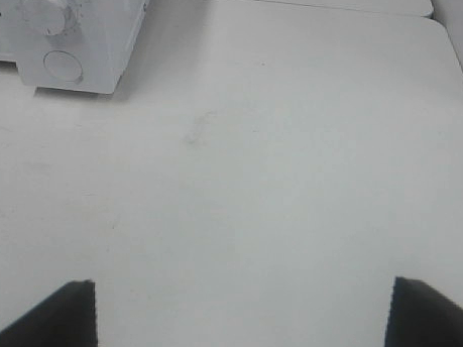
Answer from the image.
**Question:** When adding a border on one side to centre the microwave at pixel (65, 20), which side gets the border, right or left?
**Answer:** Left.

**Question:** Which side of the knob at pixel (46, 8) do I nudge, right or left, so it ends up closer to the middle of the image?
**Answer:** Left.

